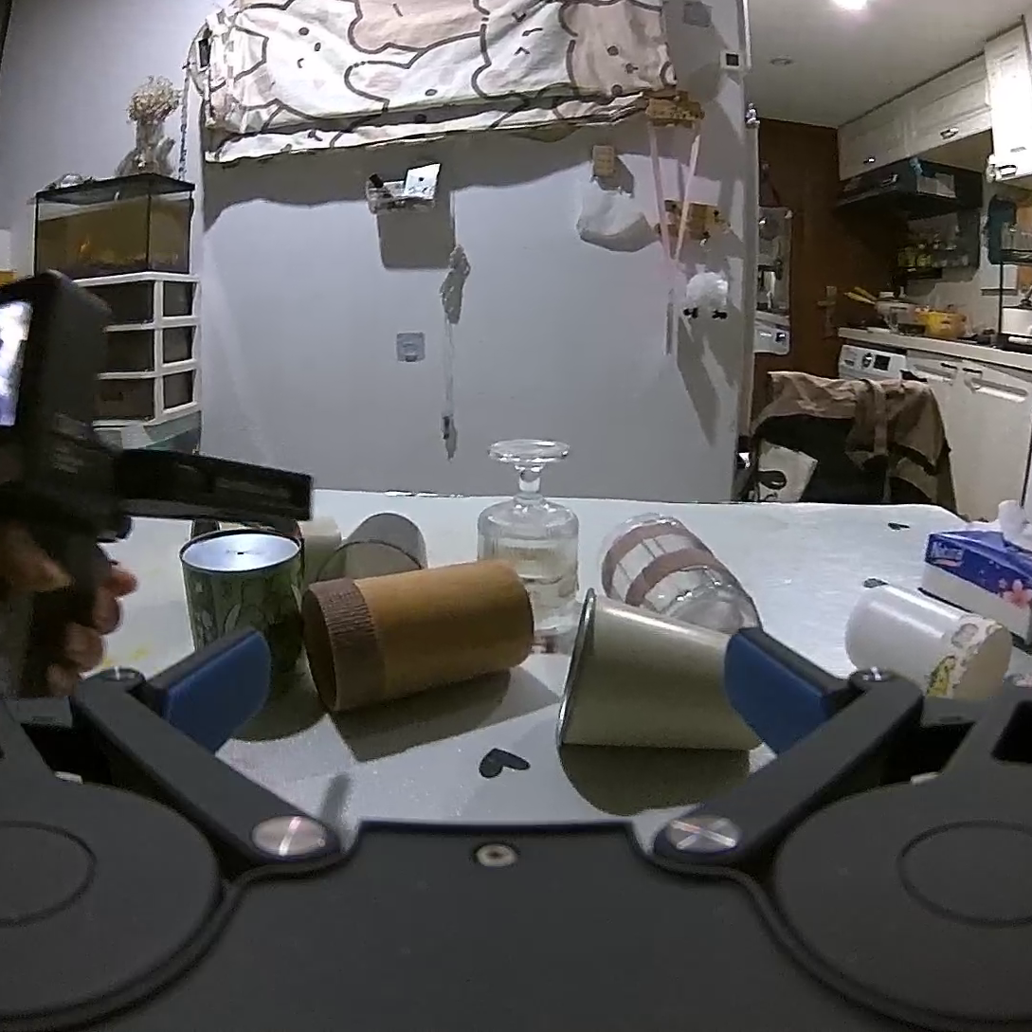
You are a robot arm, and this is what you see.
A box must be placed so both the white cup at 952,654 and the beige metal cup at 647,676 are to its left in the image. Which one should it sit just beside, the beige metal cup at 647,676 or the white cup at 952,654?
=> the white cup
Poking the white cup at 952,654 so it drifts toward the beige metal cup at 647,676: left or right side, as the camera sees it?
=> right
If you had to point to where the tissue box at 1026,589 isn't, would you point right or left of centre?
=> left
